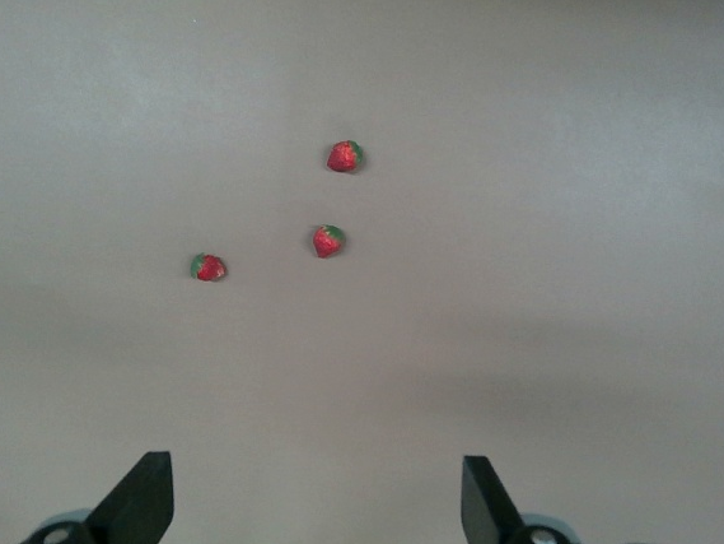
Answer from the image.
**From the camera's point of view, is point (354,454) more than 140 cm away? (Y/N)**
N.

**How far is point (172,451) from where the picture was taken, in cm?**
About 60.9 cm from the camera.

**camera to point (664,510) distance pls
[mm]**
That's 635 mm.

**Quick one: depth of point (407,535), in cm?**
About 63.6 cm.

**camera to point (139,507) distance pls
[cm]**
It's about 12.4 cm away.

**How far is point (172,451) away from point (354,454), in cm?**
About 23.0 cm apart.

